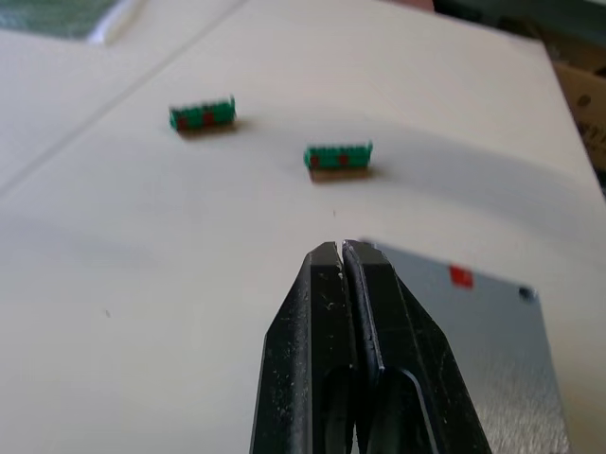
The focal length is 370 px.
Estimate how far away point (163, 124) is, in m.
0.275
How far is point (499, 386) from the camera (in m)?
0.125
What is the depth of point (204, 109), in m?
0.263
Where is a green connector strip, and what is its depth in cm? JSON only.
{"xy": [320, 156], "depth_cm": 25.2}
